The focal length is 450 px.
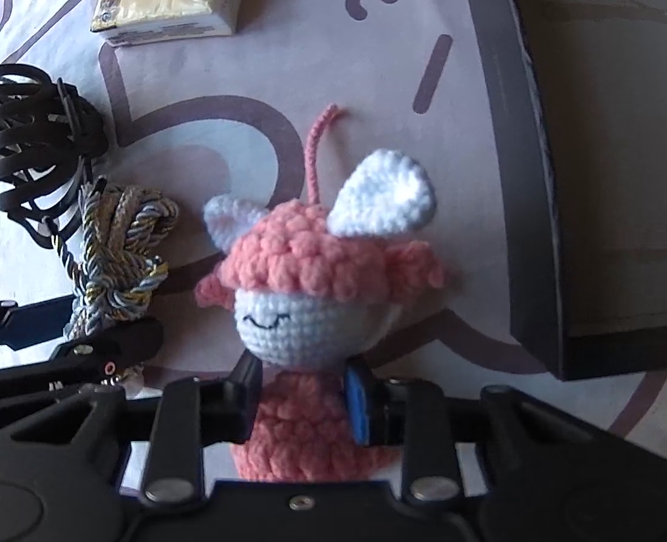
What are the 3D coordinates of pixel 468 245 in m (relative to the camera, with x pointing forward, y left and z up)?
(0.169, -0.052, 0.010)

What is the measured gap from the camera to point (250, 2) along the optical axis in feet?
0.609

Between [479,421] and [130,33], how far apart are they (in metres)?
0.219

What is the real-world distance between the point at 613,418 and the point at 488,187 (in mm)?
111

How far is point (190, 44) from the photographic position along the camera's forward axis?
19.3 centimetres

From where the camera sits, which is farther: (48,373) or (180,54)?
(180,54)

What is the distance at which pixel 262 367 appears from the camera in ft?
0.429

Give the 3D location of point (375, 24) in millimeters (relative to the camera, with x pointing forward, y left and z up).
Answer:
(173, -19, 105)

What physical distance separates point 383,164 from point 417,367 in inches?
3.59

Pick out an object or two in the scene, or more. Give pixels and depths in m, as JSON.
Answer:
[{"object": "pink doll", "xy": [315, 289], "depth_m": 0.121}, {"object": "box", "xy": [509, 101], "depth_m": 0.125}]

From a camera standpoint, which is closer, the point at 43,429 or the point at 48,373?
the point at 43,429

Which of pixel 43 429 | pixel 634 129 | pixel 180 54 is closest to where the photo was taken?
pixel 43 429

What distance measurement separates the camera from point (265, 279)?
127 millimetres

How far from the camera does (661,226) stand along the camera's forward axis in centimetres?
14.8

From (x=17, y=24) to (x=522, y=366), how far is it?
37.3 centimetres

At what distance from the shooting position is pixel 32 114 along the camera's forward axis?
0.165 metres

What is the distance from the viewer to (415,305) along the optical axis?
17.4 cm

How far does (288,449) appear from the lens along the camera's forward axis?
0.122 metres
